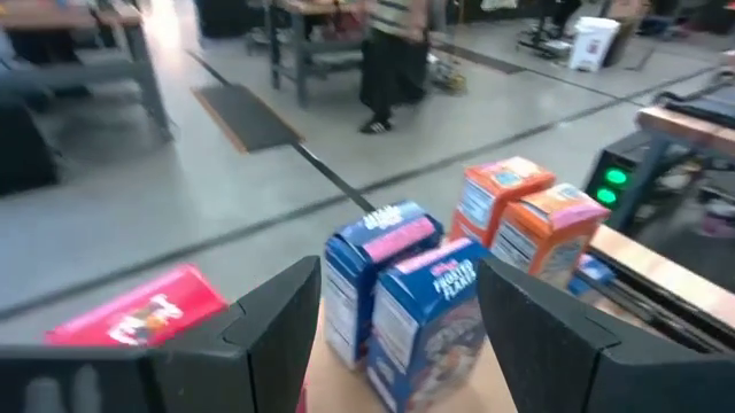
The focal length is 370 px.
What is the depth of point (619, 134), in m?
3.407
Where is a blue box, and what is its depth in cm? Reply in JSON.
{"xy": [396, 231], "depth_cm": 24.1}
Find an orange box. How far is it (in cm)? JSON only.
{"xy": [501, 181], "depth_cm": 30.9}
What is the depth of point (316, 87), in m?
3.851
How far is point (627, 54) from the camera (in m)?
5.393
